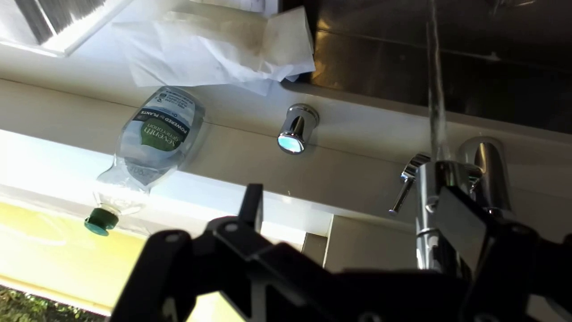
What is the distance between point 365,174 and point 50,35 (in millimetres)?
393

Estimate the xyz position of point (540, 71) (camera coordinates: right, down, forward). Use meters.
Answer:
(0.385, -0.139, 0.503)

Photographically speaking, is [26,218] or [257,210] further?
[26,218]

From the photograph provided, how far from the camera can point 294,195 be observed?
458mm

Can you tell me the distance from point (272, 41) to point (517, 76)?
0.388m

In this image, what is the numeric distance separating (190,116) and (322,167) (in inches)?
8.15

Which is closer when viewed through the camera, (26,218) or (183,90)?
(183,90)

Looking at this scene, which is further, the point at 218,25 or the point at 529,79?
the point at 529,79

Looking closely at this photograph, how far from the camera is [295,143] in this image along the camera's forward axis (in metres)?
0.435

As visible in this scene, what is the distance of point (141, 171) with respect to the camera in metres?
0.420

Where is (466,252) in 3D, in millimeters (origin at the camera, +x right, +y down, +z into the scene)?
(73, 37, 135)

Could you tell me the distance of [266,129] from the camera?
511mm

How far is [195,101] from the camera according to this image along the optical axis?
0.492 metres

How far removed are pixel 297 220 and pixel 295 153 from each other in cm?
11.5

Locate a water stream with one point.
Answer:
(436, 102)

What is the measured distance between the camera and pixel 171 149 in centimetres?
44.1

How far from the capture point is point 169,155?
43.8 cm

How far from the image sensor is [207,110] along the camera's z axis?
0.508 meters
